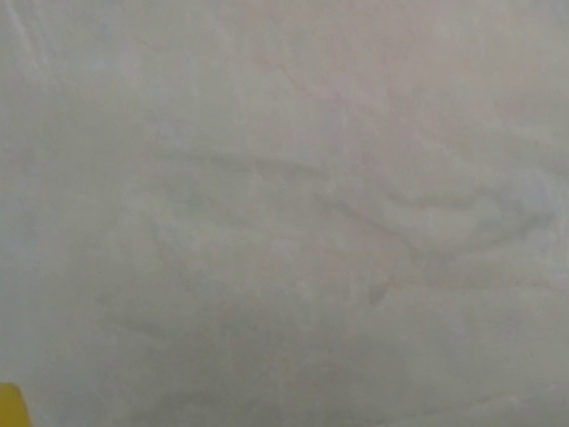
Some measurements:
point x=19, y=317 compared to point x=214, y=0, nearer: point x=19, y=317
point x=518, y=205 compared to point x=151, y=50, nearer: point x=518, y=205
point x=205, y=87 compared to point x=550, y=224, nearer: point x=550, y=224
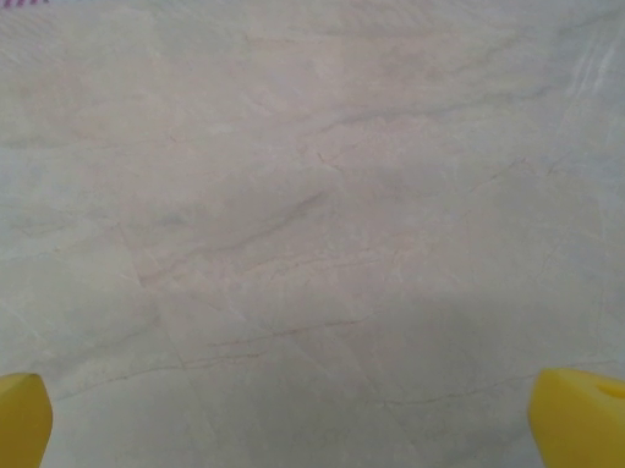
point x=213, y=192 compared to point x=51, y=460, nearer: point x=51, y=460
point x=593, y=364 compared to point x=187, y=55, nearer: point x=593, y=364
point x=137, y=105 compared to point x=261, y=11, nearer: point x=137, y=105
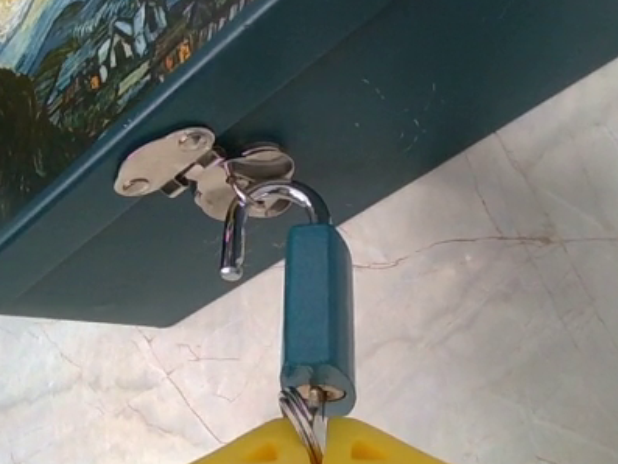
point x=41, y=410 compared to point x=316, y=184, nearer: point x=316, y=184
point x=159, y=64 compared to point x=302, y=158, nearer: point x=159, y=64
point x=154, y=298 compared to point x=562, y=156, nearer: point x=562, y=156
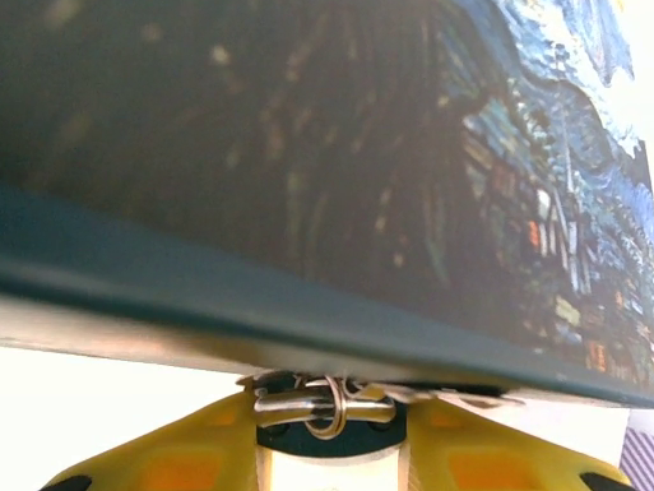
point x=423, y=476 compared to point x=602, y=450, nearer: point x=423, y=476
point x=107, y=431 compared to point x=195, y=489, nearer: point x=195, y=489
